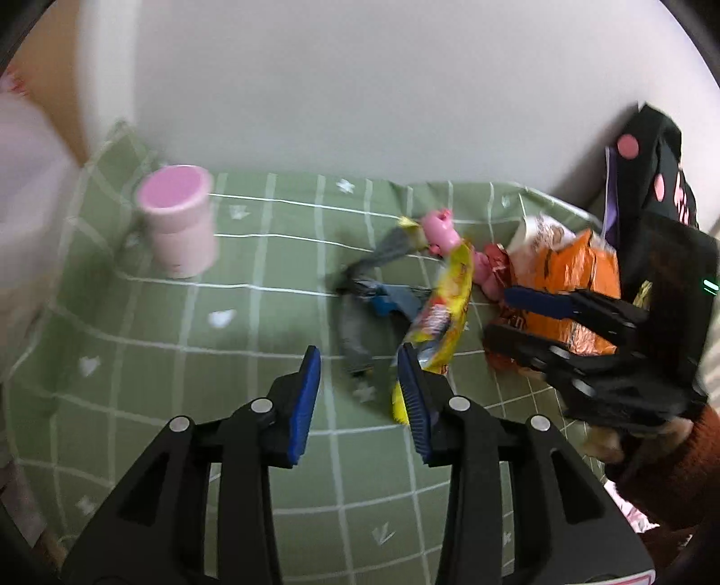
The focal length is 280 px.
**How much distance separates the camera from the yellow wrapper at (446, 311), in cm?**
15.0 cm

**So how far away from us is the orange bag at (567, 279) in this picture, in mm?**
188 mm

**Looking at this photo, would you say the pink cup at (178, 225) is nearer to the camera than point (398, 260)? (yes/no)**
yes

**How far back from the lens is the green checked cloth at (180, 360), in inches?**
5.6 in

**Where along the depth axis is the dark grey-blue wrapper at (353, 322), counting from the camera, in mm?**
199 mm

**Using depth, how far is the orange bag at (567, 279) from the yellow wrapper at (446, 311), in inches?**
5.5 in

